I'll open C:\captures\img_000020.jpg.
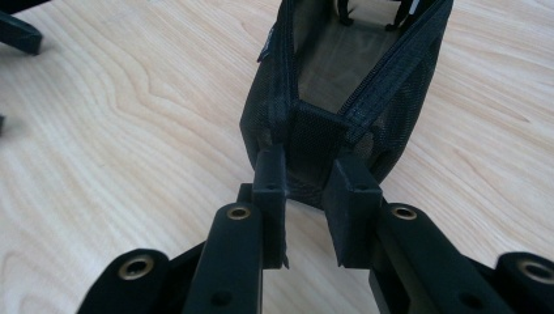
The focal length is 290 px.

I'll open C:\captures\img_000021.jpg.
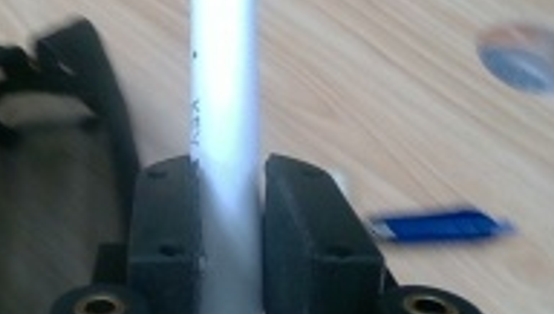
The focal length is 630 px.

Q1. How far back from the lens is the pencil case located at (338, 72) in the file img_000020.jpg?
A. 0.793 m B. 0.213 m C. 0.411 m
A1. B

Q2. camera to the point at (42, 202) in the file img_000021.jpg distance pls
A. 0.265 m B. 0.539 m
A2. A

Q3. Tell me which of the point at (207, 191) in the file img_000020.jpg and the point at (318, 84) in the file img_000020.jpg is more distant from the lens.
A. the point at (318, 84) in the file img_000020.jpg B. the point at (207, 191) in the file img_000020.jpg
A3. A

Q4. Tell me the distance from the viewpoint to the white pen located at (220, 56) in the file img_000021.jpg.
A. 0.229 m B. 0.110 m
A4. B

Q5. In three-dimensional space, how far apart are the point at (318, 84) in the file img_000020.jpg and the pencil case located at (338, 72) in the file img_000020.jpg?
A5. 0.020 m

